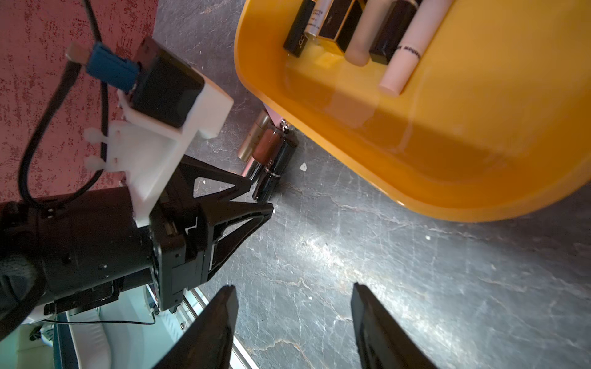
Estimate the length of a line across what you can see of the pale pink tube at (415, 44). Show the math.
Actual size ~ 1.8 cm
Opposite edges: (402, 37), (425, 50)
Size in pixels = sqrt((425 - 402)**2 + (50 - 37)**2) = 26 px
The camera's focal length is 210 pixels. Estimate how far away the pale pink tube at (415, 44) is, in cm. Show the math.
Distance = focal length * actual size / size in pixels = 210 * 1.8 / 26 = 14.5 cm
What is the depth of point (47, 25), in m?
0.41
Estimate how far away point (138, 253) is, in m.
0.13
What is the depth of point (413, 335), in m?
0.16
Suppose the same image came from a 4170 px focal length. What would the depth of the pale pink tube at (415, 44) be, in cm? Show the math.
Distance = focal length * actual size / size in pixels = 4170 * 1.8 / 26 = 288.7 cm
